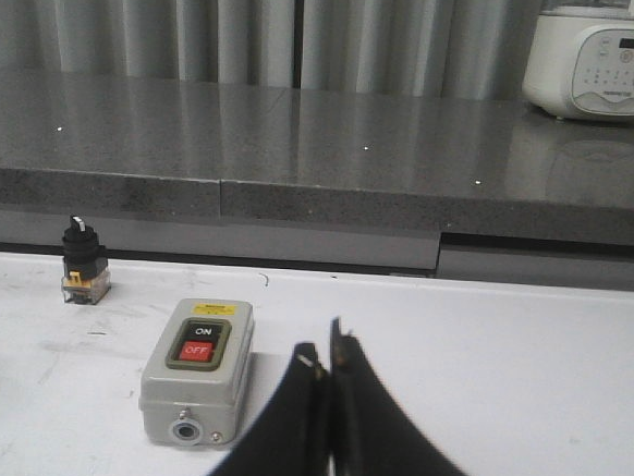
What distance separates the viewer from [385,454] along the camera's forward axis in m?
0.072

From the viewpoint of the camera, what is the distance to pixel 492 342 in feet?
1.507

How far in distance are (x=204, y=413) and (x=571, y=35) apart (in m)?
0.807

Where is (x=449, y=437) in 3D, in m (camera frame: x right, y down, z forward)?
(0.087, 0.132, 0.357)

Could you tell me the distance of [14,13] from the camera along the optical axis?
3.542 ft

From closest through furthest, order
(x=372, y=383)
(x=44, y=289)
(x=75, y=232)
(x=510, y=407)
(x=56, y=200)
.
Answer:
1. (x=372, y=383)
2. (x=510, y=407)
3. (x=75, y=232)
4. (x=44, y=289)
5. (x=56, y=200)

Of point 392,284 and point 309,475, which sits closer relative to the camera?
point 309,475

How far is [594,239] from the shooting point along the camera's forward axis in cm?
52.1

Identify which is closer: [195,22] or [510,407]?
[510,407]

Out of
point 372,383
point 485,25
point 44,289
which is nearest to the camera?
point 372,383

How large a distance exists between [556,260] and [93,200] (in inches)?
18.44

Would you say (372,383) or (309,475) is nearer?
(309,475)

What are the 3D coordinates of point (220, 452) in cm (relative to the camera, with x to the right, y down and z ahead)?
(-5.9, 13.2, 33.3)

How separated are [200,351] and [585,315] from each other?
367 millimetres

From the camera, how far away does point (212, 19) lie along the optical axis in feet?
3.542

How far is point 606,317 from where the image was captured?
50.8 cm

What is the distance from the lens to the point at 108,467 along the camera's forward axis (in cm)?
31.9

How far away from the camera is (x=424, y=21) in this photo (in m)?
1.041

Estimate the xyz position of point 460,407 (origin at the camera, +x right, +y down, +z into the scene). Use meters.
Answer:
(0.102, 0.121, 0.383)

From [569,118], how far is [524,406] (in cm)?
65.9

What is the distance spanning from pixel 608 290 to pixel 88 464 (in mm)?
500

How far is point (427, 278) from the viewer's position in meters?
0.556

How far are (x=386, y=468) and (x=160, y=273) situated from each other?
49.6cm
